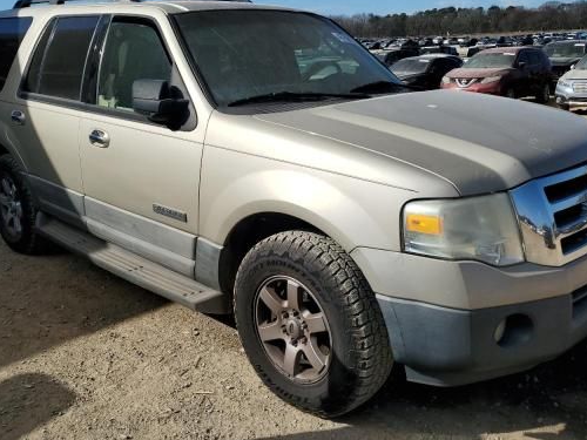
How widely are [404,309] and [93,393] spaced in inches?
67.6

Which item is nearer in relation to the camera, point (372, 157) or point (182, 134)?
point (372, 157)

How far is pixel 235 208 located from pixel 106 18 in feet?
5.84

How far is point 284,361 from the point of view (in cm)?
283

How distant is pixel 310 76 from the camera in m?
3.46

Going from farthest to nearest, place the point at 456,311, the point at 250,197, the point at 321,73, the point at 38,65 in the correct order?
1. the point at 38,65
2. the point at 321,73
3. the point at 250,197
4. the point at 456,311

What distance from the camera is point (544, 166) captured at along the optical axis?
2438 mm

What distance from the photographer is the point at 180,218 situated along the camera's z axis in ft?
10.4

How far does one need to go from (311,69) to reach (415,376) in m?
1.93

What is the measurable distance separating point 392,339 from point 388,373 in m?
0.25

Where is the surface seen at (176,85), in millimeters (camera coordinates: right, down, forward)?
(-634, -733, 3125)

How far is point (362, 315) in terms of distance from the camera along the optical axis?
95.6 inches

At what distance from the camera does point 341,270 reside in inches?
96.4

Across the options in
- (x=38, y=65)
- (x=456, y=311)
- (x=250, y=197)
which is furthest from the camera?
(x=38, y=65)

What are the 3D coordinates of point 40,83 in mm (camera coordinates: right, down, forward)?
(-1827, -984, 4158)

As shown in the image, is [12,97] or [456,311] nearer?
[456,311]

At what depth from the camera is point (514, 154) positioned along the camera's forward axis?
8.00 ft

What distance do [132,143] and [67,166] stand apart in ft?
2.72

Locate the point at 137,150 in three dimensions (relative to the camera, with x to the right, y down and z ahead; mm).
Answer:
(-884, -394, 3287)

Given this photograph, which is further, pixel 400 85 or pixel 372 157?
pixel 400 85

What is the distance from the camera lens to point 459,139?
2.57 metres

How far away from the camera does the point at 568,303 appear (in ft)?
7.86

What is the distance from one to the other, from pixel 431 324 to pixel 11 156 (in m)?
3.67
